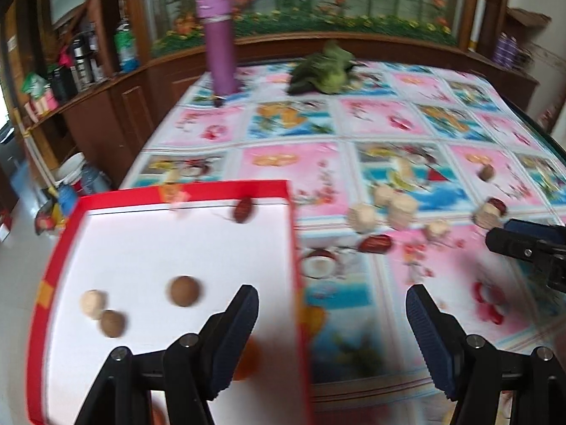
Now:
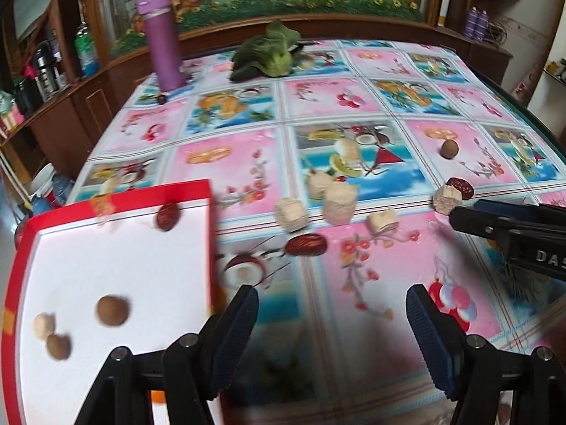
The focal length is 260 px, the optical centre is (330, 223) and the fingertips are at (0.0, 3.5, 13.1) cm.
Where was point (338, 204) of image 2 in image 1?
[403, 212]
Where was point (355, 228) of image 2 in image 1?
[414, 234]
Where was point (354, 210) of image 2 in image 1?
[412, 218]
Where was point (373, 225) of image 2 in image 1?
[430, 231]
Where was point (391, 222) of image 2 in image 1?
[445, 230]
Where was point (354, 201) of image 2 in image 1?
[415, 210]
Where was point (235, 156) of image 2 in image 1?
[302, 163]
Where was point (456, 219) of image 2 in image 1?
[494, 239]
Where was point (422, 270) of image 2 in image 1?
[467, 272]
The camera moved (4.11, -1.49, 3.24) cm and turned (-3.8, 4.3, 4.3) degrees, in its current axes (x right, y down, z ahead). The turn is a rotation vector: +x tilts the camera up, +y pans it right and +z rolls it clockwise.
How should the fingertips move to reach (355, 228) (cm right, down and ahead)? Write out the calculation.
Match in image 1: (414, 234)
Lens distortion: too large to triangulate
Depth by eye ≈ 21.0 cm
Right of the camera = (x - centre x) × depth / focal length = (355 - 330) × 21.0 / 260 = 2.0 cm
Down from the camera = (y - centre y) × depth / focal length = (228 - 223) × 21.0 / 260 = 0.4 cm
From the fingertips = (right, down, depth) - fingertips = (2.0, 0.4, 21.0) - (0.0, 3.5, 13.1) = (2.0, -3.1, 7.9) cm
Between the fingers? no
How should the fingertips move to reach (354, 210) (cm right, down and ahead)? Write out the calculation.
Match in image 1: (412, 218)
Lens distortion: too large to triangulate
Depth by eye ≈ 20.9 cm
Right of the camera = (x - centre x) × depth / focal length = (354 - 330) × 20.9 / 260 = 1.9 cm
Down from the camera = (y - centre y) × depth / focal length = (210 - 223) × 20.9 / 260 = -1.0 cm
From the fingertips = (right, down, depth) - fingertips = (1.9, -1.0, 20.9) - (0.0, 3.5, 13.1) = (1.9, -4.5, 7.8) cm
Between the fingers? no
